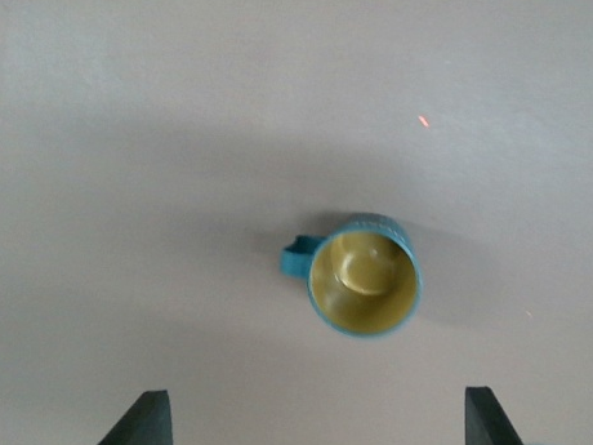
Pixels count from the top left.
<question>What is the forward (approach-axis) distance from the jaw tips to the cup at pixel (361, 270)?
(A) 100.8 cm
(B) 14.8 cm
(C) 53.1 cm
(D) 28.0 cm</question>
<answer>D</answer>
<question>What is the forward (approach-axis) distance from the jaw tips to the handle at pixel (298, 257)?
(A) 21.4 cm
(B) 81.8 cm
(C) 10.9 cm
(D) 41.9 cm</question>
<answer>A</answer>
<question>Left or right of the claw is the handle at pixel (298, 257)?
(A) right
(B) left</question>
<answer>B</answer>
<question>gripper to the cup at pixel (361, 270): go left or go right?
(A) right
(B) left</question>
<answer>A</answer>
